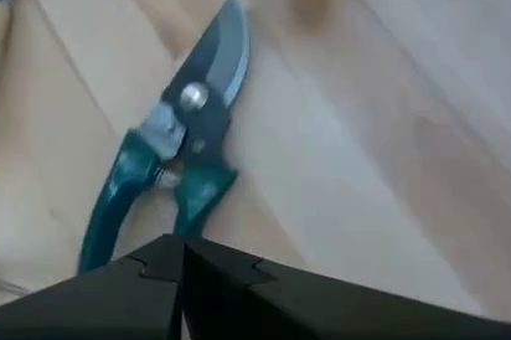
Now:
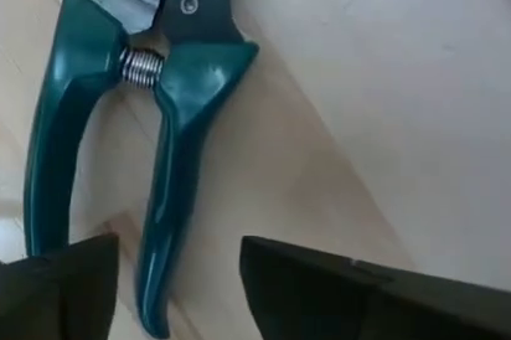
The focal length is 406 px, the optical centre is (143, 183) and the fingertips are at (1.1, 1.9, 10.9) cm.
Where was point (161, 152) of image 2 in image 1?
[177, 231]
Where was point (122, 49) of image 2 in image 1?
[156, 167]
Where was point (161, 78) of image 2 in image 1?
[179, 187]
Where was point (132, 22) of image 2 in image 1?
[164, 152]
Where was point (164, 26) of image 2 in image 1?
[183, 156]
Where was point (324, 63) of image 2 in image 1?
[277, 187]
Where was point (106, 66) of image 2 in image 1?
[145, 176]
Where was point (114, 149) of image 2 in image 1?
[141, 231]
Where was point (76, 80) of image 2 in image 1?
[127, 181]
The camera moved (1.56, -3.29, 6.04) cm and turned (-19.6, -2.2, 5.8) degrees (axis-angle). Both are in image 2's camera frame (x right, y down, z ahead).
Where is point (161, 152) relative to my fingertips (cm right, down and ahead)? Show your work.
Same point in image 1: (177, 231)
Lens distortion: small
With the camera's turn undone = (177, 231) rotated by (19.6, 2.2, -5.8) degrees = (191, 86)
Shift in y = 86 − 152 = -66 px
Pixels from centre = 86 − 183 = -97 px
Depth = (focal length × move down − pixels from centre × move ahead) / shift = (406 × (-3.29) − (-97) × 6.04) / (-66) = (-1335.74 − (-585.88)) / (-66) = -749.86 / (-66) = 11.4 cm
Right of the camera = (x − centre x) × depth / focal length = (161 − 143) × 11.4 / 406 = 0.5 cm
Down from the camera = (y − centre y) × depth / focal length = (152 − 183) × 11.4 / 406 = -0.9 cm
Offset = (right, down, depth) − fingertips = (0.5, -0.9, 11.4) − (1.1, 1.9, 10.9) = (-0.6, -2.8, 0.5) cm
Is that point where the fingertips would close? no
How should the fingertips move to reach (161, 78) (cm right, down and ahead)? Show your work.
Same point in image 1: (179, 187)
Lens distortion: small
With the camera's turn undone = (179, 187) rotated by (19.6, 2.2, -5.8) degrees = (190, 38)
Shift in y = 38 − 78 = -40 px
Pixels from centre = 38 − 183 = -145 px
Depth = (focal length × move down − pixels from centre × move ahead) / shift = (406 × (-3.29) − (-145) × 6.04) / (-40) = (-1335.74 − (-875.8)) / (-40) = -459.94 / (-40) = 11.5 cm
Right of the camera = (x − centre x) × depth / focal length = (161 − 143) × 11.5 / 406 = 0.5 cm
Down from the camera = (y − centre y) × depth / focal length = (78 − 183) × 11.5 / 406 = -3.0 cm
Offset = (right, down, depth) − fingertips = (0.5, -3.0, 11.5) − (1.1, 1.9, 10.9) = (-0.6, -4.9, 0.6) cm
Is that point where the fingertips would close? no
